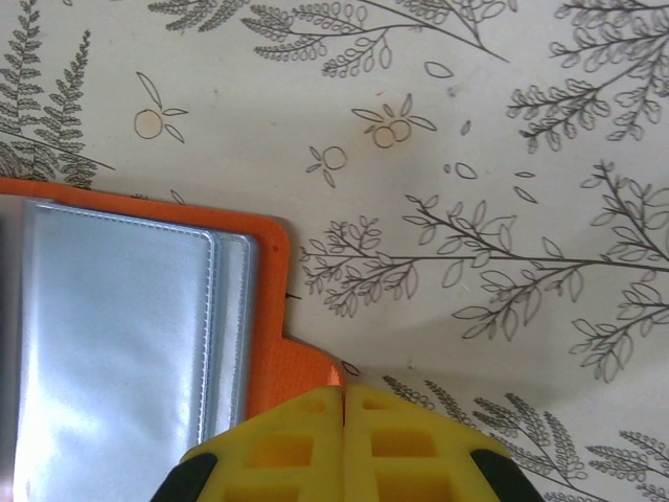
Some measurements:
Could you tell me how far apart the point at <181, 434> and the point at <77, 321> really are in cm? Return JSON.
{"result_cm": 4.2}
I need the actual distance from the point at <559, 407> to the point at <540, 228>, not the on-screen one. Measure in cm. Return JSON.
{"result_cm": 4.2}
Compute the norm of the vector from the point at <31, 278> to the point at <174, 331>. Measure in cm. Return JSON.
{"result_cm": 4.6}
